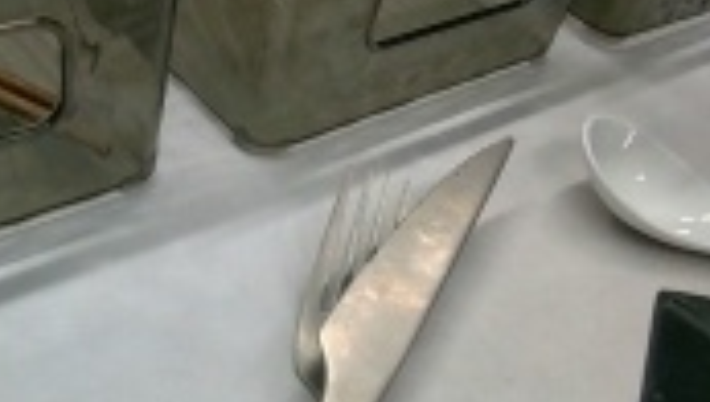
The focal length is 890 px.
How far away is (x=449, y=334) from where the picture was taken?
0.795 ft

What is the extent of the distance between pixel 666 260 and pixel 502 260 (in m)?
0.056

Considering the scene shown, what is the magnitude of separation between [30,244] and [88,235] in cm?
1.6

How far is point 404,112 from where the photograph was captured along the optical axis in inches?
12.43

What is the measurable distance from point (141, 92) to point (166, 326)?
62mm

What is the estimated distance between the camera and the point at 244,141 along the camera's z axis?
11.09 inches

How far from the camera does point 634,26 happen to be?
38.6cm

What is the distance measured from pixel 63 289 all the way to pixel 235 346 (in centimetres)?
4.7

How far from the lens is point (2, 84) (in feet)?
0.847

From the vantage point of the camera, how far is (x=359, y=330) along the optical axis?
0.213 metres

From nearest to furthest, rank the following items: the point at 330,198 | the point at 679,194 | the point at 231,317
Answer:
the point at 231,317, the point at 330,198, the point at 679,194

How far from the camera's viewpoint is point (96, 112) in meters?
0.225

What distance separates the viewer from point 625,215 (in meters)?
0.284

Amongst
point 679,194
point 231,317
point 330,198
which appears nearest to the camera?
point 231,317

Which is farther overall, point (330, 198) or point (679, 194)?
point (679, 194)

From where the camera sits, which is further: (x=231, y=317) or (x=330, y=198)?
(x=330, y=198)

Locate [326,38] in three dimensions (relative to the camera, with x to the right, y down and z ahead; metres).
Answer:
(-0.009, -0.046, 0.262)

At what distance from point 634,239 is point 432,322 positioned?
0.085 metres

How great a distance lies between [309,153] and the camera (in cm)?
28.6

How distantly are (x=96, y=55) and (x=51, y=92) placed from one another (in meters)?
0.070

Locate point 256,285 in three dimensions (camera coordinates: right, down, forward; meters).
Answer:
(-0.027, 0.023, 0.238)

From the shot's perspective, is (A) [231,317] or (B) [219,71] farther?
(B) [219,71]

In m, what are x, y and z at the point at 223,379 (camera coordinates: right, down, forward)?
(-0.032, 0.043, 0.212)
